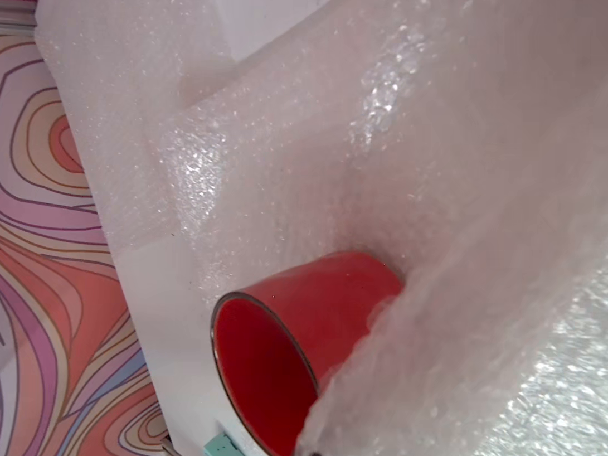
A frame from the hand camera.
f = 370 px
From the lens, point <91, 77> is about 19.7 inches away.
From where the picture was taken, point <78, 295> is about 25.7 inches away.
Between point <244, 69> and point <59, 145>, the greater distance from the camera belongs to point <59, 145>.
Seen from the camera, point <40, 241> lies at a depth of 24.6 inches.
The camera sees point <529, 99> at a depth of 6.0 inches.
In this image, the depth of point <71, 107> is roughly 23.1 inches.
